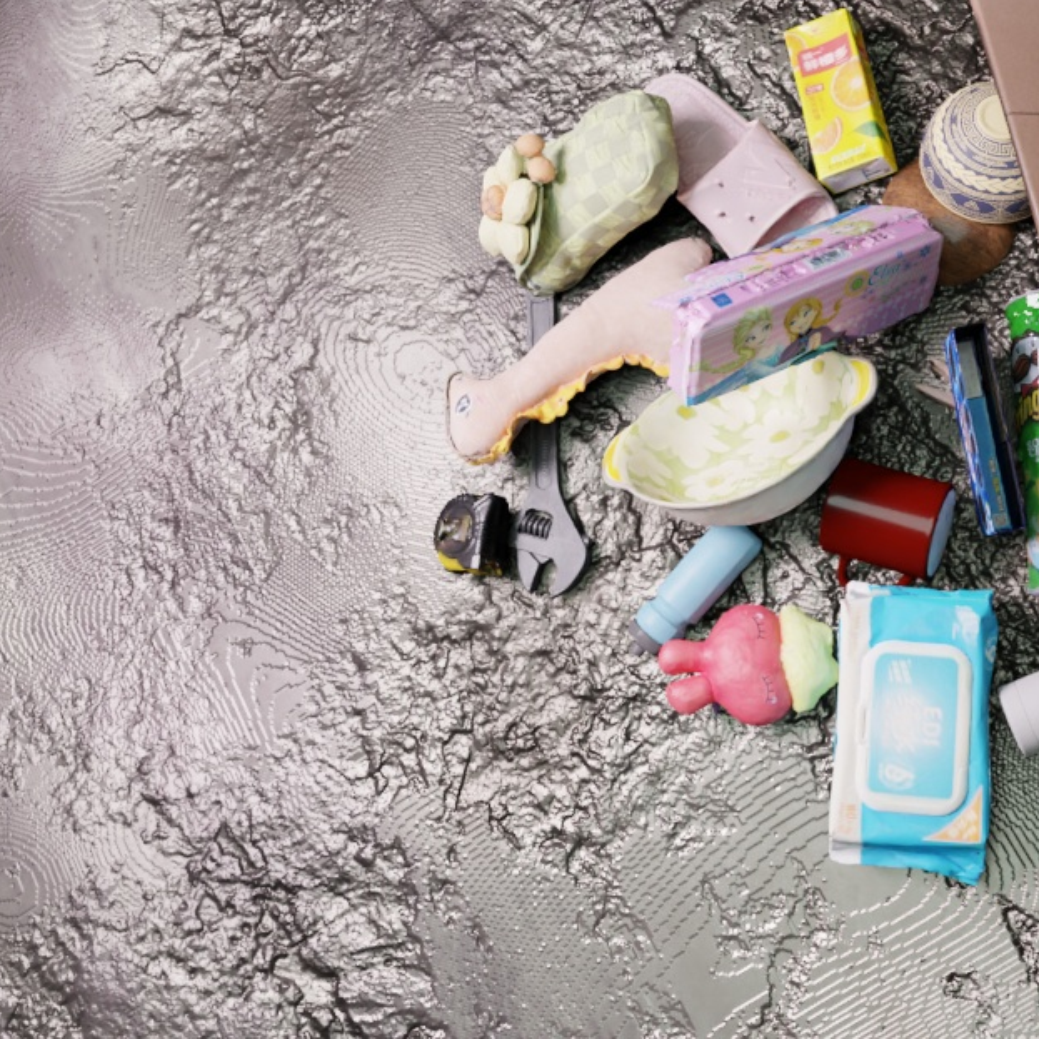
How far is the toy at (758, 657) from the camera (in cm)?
114.4
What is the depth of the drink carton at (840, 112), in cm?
122.7
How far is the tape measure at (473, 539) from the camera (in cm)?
122.2
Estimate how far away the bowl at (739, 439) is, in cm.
114.8
